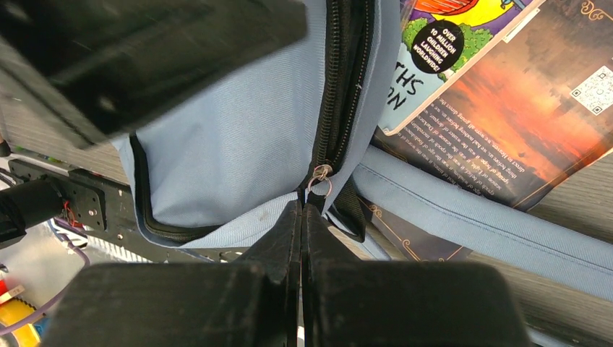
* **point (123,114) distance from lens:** 10 cm
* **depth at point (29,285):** 65 cm
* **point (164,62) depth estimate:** 10 cm
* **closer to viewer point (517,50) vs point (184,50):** point (184,50)
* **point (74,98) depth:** 9 cm
